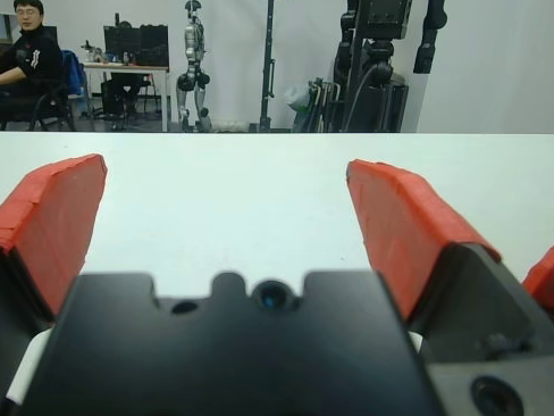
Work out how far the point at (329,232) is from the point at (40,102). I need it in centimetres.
278 cm
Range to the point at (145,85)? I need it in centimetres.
340 cm
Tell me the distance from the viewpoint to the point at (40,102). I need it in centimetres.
230 cm
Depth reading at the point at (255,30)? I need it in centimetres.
277 cm
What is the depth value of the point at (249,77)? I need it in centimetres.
292 cm
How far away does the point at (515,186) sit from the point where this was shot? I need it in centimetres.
49 cm
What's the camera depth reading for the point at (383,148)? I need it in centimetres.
65 cm
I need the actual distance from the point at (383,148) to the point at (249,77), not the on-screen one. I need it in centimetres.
253 cm
